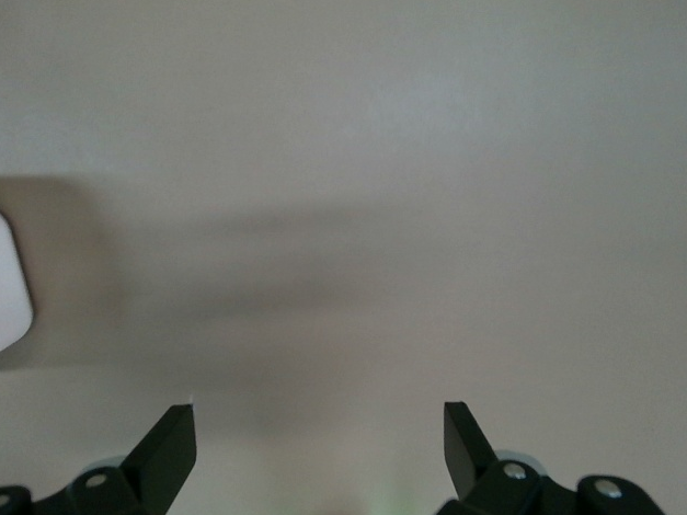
Operator: Determine the distance from the point at column 73, row 48 to the point at column 24, row 338.
A. 40.2 centimetres B. 72.1 centimetres C. 129.2 centimetres D. 231.4 centimetres
Robot: A
Operator: Tell me the distance from the camera to the point at column 24, row 338.
A. 177.6 centimetres B. 60.7 centimetres C. 103.8 centimetres
Robot: B
Operator: Length of the straight line joining the point at column 197, row 207 and the point at column 181, row 469?
A. 204.7 centimetres B. 45.3 centimetres C. 435.1 centimetres D. 96.3 centimetres
Robot: B
Operator: How far are the point at column 640, row 346 and the point at column 637, row 275 from each other?
A. 5.2 centimetres B. 20.3 centimetres C. 10.3 centimetres
Robot: C
Operator: Which is closer to where the photo was taken from, the point at column 619, row 409 or the point at column 73, row 48?
A. the point at column 619, row 409 B. the point at column 73, row 48
Robot: B
